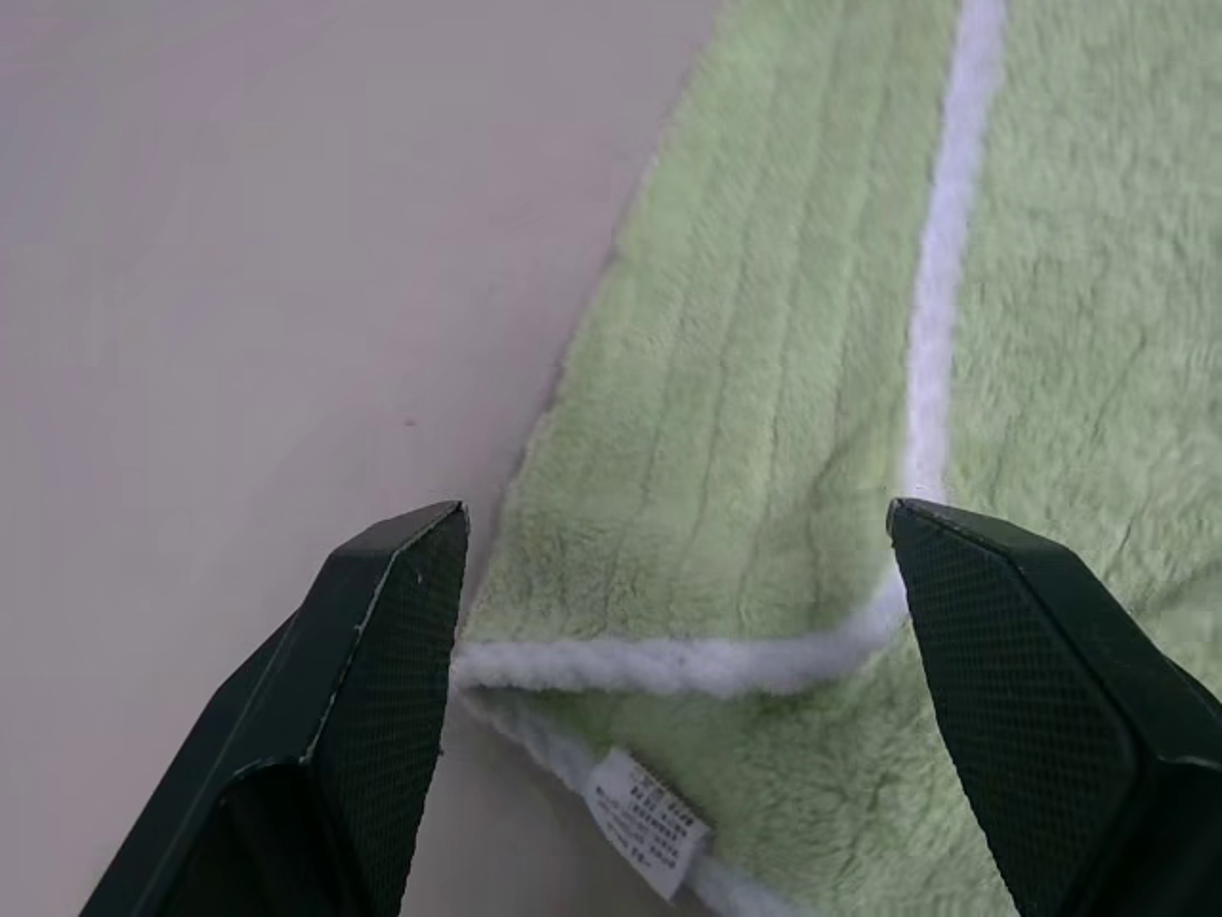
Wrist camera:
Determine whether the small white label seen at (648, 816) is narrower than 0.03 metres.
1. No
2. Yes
2
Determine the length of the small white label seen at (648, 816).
2.0 centimetres
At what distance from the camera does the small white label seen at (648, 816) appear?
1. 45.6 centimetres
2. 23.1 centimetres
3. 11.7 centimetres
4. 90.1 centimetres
3
